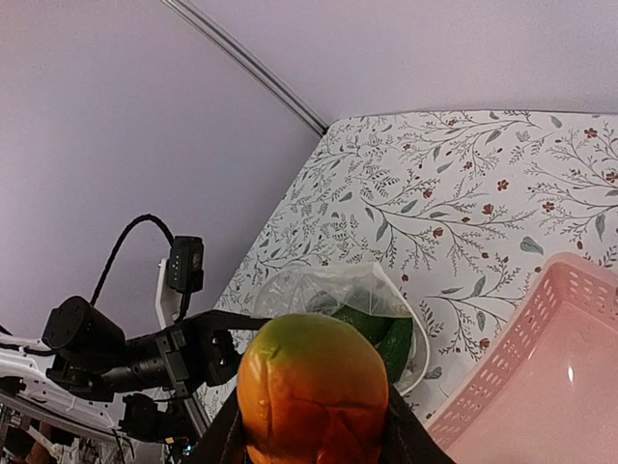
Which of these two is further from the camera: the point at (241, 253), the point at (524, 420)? the point at (241, 253)
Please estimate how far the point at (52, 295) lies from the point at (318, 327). 76.9 cm
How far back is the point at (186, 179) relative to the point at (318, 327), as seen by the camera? 62.6 cm
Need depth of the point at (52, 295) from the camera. 57.1 cm
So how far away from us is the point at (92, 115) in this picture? 56.1 cm
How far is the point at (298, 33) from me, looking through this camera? 55.4 cm
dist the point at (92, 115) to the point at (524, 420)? 84.7 cm
